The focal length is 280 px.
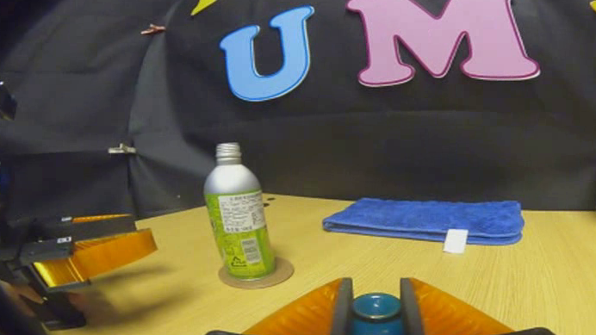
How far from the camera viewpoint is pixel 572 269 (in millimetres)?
177

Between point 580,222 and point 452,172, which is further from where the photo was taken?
point 452,172

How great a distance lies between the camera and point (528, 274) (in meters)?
0.209

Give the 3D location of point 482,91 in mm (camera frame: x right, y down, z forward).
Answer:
(334, -171, 411)

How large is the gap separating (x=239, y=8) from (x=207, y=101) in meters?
0.339

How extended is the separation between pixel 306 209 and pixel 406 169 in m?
0.260

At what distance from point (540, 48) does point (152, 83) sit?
3.586 feet

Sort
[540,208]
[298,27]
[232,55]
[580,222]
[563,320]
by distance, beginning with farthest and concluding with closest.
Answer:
[232,55] > [298,27] > [540,208] > [580,222] > [563,320]

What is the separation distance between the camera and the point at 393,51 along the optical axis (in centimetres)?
49.2

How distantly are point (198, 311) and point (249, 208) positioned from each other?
14.4 cm

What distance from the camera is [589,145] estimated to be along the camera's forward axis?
0.963 feet

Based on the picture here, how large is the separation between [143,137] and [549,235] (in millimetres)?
1091

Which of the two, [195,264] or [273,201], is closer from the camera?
[195,264]

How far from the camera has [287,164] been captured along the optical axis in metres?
0.725

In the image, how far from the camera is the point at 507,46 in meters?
0.353

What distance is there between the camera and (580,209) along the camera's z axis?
1.082ft

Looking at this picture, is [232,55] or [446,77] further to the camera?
[232,55]

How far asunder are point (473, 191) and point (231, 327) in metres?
0.513

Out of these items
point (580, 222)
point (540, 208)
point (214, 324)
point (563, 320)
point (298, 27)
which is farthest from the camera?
point (298, 27)

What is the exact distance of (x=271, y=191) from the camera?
31.17 inches

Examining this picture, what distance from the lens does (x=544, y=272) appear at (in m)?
0.199

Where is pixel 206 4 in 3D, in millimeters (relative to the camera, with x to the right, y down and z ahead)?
(-382, -648, 788)

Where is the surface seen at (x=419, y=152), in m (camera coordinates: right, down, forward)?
(0.246, -0.036, 0.522)
